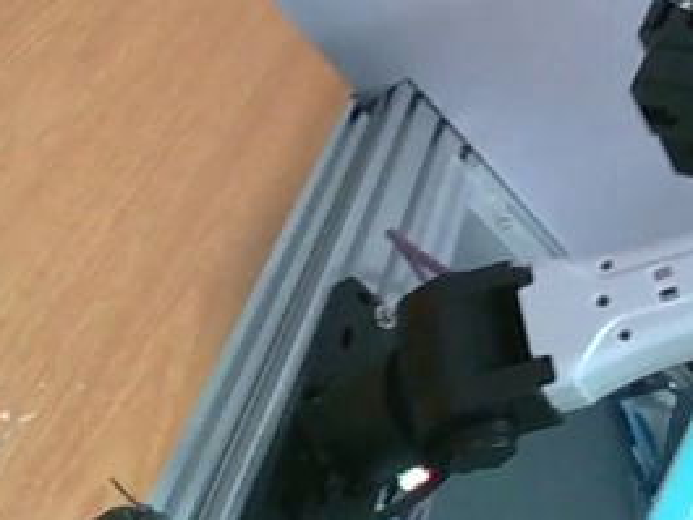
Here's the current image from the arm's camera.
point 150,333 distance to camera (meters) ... 0.518
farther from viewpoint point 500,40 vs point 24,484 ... point 500,40
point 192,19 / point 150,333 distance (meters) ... 0.212
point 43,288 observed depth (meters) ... 0.485
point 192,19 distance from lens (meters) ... 0.631
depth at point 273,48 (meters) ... 0.680
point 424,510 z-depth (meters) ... 0.601
